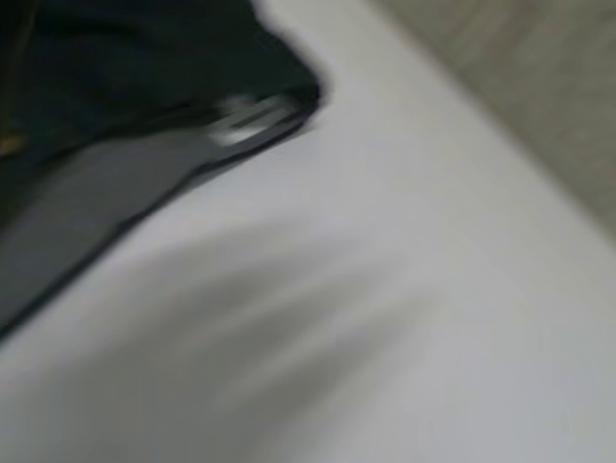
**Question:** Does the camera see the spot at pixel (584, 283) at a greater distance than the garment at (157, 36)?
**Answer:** Yes

